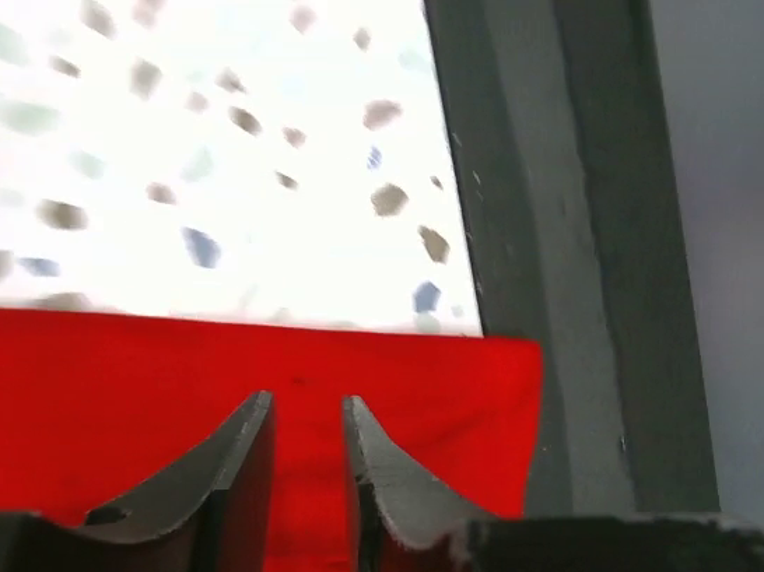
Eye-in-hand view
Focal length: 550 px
The forward offset of the red cloth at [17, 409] from the gripper's fingertips along the gripper's axis is 0.045 metres.
The left/right displacement of the red cloth relative to the tool tip is 0.129 metres left.
